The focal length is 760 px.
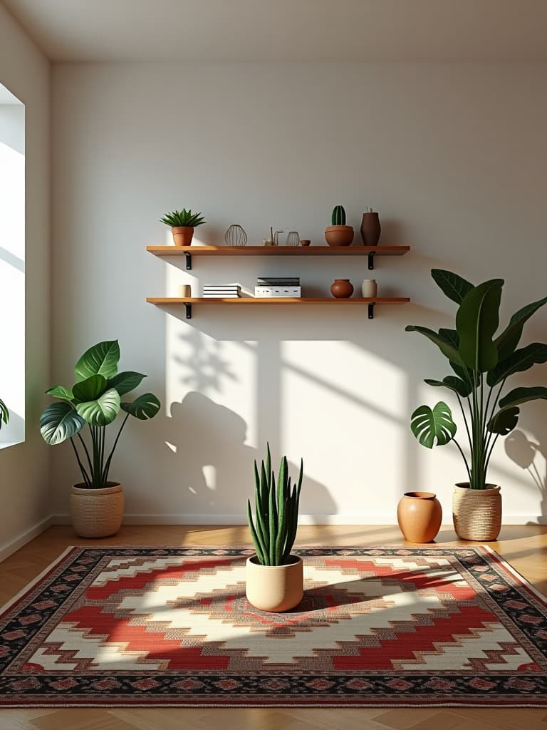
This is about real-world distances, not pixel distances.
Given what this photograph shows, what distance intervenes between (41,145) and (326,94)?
6.31 ft

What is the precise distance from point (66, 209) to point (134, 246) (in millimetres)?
525

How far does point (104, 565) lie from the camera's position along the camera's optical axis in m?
4.04

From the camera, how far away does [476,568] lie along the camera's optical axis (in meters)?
4.01

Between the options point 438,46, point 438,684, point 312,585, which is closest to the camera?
point 438,684

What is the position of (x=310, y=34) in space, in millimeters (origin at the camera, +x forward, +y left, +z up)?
(4629, -225, 2023)

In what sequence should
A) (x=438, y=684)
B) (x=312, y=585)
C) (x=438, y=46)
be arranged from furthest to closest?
1. (x=438, y=46)
2. (x=312, y=585)
3. (x=438, y=684)

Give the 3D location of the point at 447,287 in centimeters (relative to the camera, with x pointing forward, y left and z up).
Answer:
(473, -109, 48)

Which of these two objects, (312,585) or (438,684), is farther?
(312,585)

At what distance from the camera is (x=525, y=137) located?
510cm

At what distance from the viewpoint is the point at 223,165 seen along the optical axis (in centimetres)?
510

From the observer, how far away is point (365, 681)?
262cm

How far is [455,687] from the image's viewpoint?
2564mm

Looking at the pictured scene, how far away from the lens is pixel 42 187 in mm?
4945

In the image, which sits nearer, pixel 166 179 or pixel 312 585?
pixel 312 585

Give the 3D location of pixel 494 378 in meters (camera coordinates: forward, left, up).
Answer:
(4.69, -1.37, -0.08)

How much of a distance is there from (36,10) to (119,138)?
3.23 ft

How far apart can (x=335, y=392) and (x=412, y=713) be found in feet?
9.44

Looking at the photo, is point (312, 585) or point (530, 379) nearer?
point (312, 585)

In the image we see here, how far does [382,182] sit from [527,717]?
11.8 ft

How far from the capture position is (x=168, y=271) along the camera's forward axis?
511 cm

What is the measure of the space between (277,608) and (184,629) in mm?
412

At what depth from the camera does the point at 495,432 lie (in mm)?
4633
